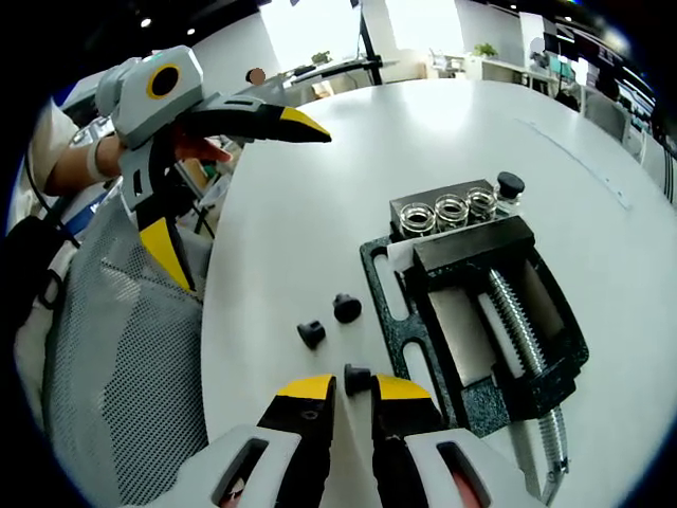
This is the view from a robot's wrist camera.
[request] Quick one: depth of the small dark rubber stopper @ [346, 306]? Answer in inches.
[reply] Depth: 5.7 inches.
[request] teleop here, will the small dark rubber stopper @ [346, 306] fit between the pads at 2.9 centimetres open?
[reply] Yes.
